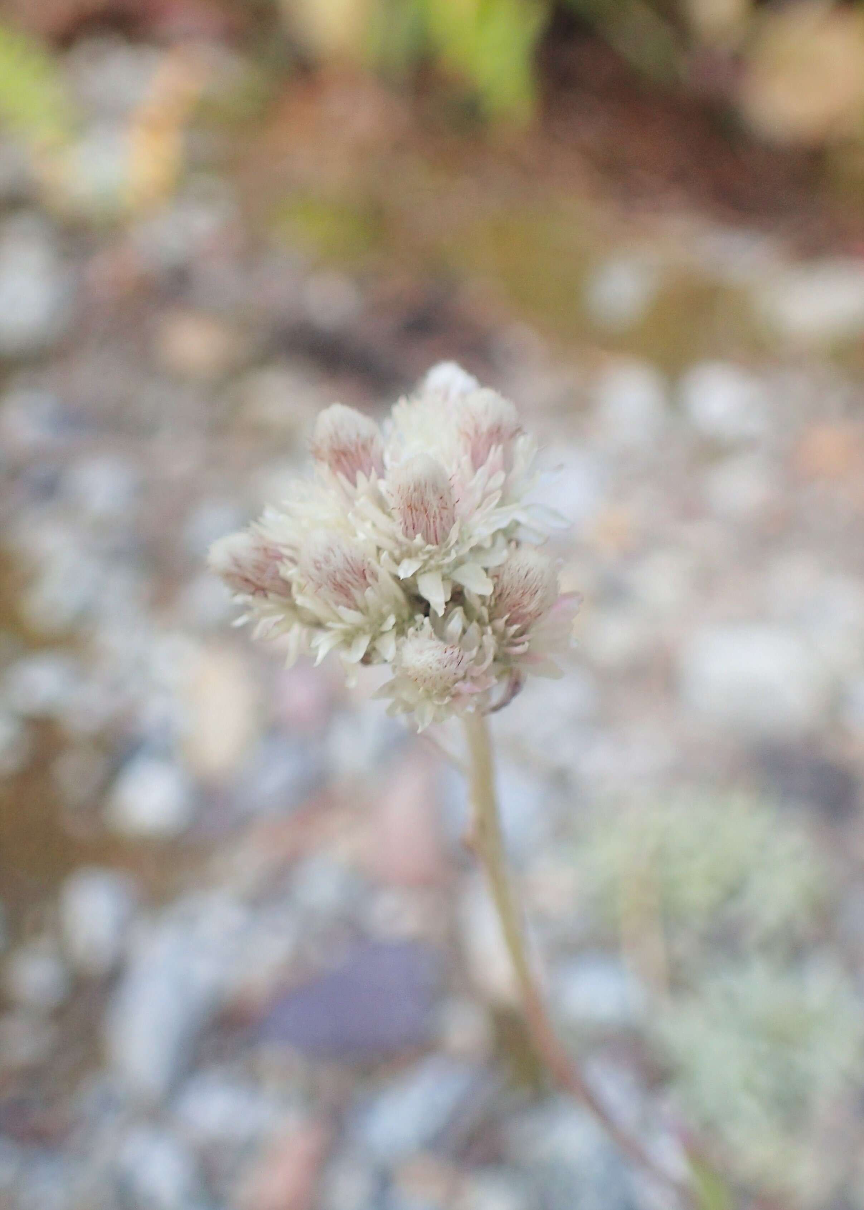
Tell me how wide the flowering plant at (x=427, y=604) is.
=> 1.7 cm
